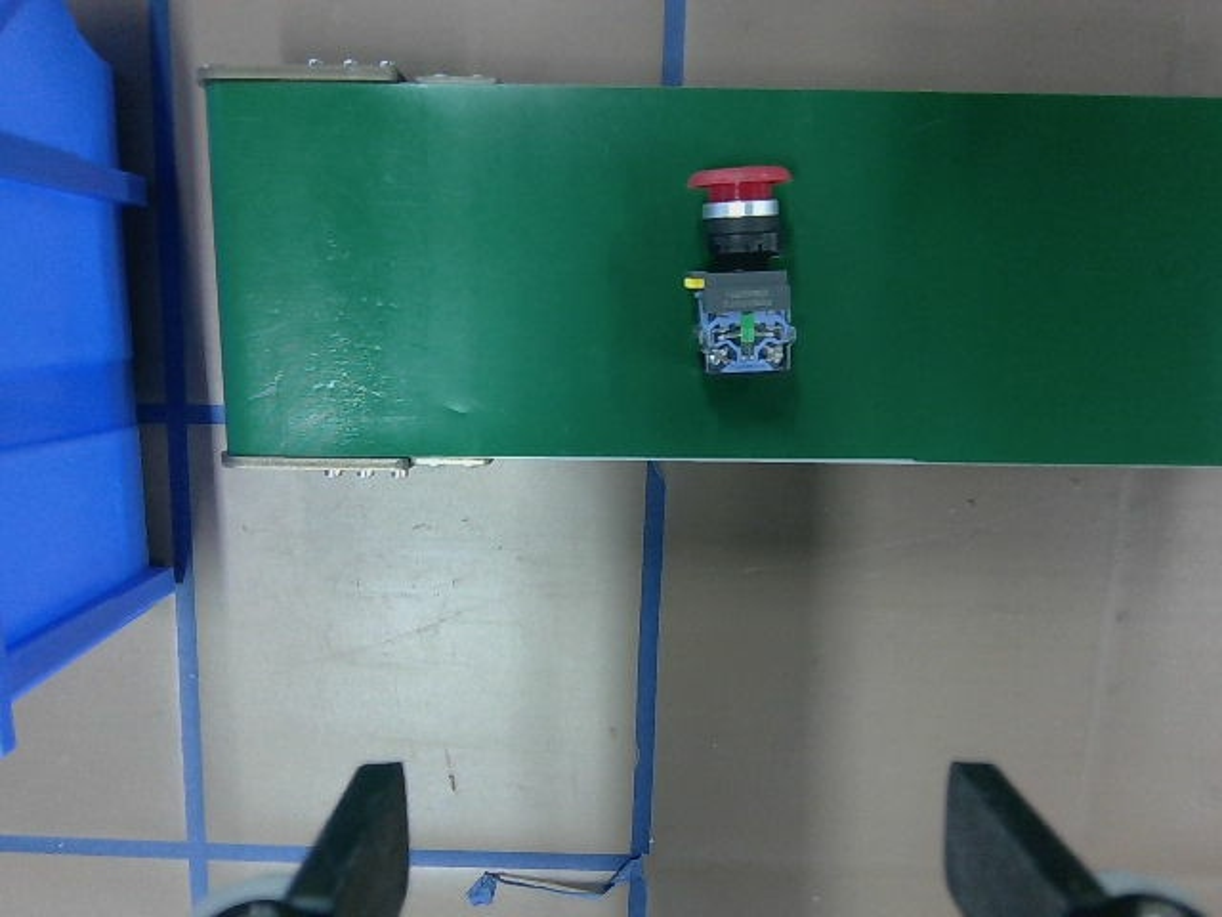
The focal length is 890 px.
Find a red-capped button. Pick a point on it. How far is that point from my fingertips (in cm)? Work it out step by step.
Where the fingertips would meet: at (684, 779), depth ≈ 16.0 cm
Red-capped button: at (745, 182), depth ≈ 35.2 cm
Forward = object depth - fingertip depth = 35.2 - 16.0 = 19.2 cm
Right of the fingertips ≈ 3.9 cm
Down from the fingertips ≈ -16.9 cm
Total distance = √(forward² + right² + down²) = √(19.2² + 3.9² + (-16.9)²) = 25.9 cm
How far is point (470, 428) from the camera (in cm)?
37.3
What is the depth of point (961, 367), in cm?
37.2
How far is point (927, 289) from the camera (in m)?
0.37
